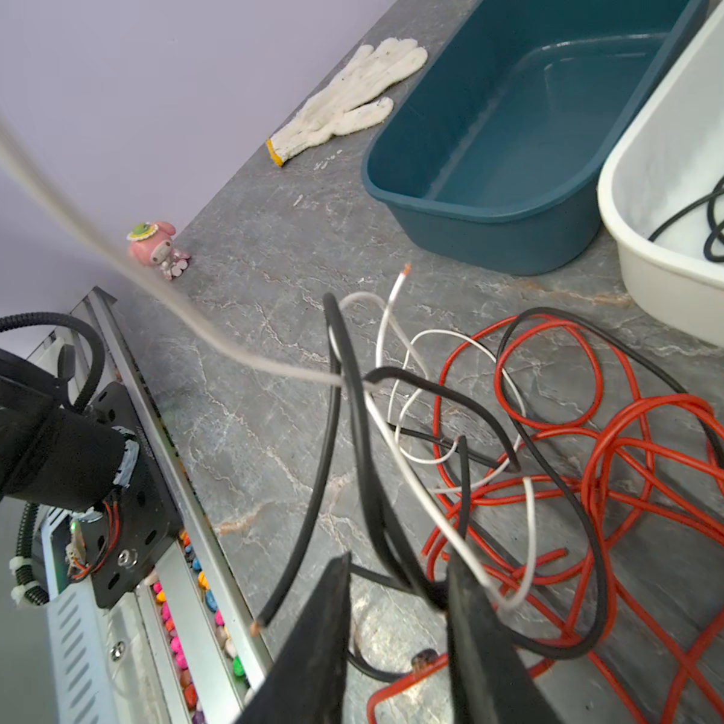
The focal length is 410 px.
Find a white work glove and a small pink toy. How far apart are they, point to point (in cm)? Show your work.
White work glove: at (336, 114), depth ≈ 46.9 cm
Small pink toy: at (151, 237), depth ≈ 43.4 cm
Offset across the image ≈ 24.0 cm
Depth offset = 46.9 − 43.4 = 3.5 cm
Total distance = √(offset across the image² + depth offset²) = √(24.0² + 3.5²) = 24.3 cm
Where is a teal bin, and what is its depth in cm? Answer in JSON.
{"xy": [489, 152], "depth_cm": 32.6}
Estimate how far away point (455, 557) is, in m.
0.09
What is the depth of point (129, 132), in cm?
49.8
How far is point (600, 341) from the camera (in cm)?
22.1
